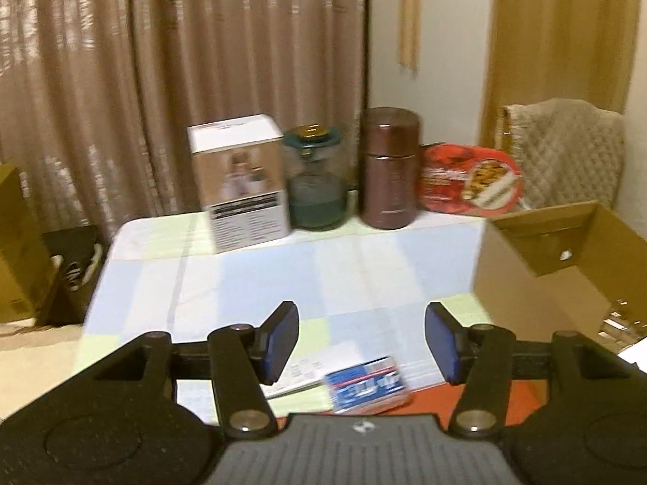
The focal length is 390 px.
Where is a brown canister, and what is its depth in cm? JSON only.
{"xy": [391, 175], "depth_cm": 63.4}
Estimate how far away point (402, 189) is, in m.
0.652
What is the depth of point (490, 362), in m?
0.082
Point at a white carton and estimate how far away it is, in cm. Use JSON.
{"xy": [242, 188], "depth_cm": 56.9}
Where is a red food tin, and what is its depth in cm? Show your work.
Location: (470, 180)
Opposite edges: (468, 215), (475, 145)
Apparent size = sqrt((475 - 468)^2 + (215 - 145)^2) = 70 px
Actual size: about 13.2 cm
Depth = focal length * actual size / apparent size = 390 * 13.2 / 70 = 73.5 cm
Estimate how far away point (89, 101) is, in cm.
117.4
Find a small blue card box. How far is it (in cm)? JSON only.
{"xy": [369, 382], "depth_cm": 38.3}
